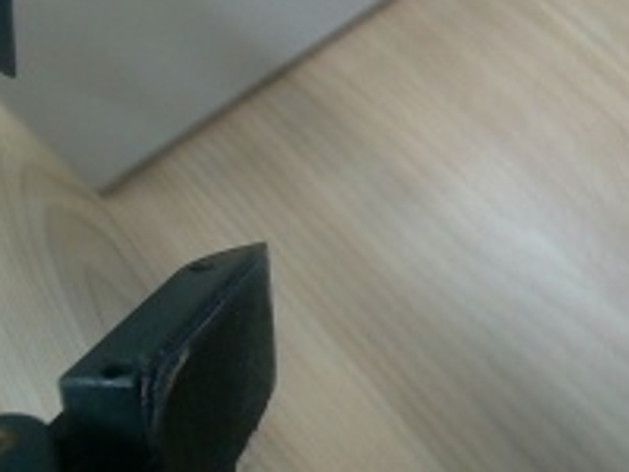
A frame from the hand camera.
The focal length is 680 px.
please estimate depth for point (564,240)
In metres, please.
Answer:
0.223 m
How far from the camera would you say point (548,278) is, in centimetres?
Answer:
21.8 cm
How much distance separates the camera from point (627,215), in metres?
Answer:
0.221 m
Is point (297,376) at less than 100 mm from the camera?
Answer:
No
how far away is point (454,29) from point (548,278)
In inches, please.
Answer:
4.9 in
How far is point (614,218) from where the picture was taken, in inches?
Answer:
8.7 in
